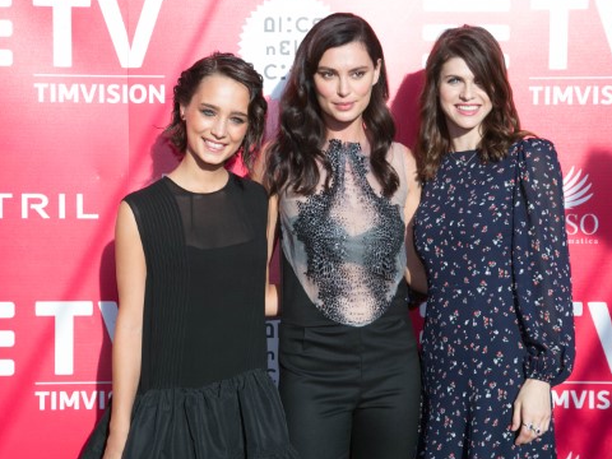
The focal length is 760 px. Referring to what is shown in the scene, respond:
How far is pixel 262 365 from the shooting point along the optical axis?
200 cm

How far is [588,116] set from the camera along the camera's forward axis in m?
2.64

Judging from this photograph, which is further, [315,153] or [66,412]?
[66,412]

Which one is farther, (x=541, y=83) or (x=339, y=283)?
(x=541, y=83)

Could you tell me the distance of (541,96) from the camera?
8.65 feet

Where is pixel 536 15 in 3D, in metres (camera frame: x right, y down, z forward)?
(0.79, -0.73, 2.61)

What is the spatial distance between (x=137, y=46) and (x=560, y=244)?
5.03ft

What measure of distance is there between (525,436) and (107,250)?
1502 mm

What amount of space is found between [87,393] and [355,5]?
1.63m

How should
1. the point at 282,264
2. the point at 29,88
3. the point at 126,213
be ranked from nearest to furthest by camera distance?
the point at 126,213, the point at 282,264, the point at 29,88

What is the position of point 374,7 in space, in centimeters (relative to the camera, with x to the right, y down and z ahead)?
(23, -76, 260)

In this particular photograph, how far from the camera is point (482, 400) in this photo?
195 centimetres

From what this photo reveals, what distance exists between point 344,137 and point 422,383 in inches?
28.8

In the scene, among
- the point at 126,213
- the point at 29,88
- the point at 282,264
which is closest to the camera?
the point at 126,213

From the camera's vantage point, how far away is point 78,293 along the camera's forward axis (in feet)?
8.60

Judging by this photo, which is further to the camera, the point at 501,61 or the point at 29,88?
the point at 29,88

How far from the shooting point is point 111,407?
6.18 feet

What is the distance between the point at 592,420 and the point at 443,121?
4.12 ft

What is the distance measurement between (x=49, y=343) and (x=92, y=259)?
331 mm

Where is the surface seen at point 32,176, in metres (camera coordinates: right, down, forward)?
(-0.93, -0.18, 2.58)

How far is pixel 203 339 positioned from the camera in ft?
6.18

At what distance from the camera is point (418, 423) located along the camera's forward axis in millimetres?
2094

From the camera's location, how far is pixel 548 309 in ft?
6.17
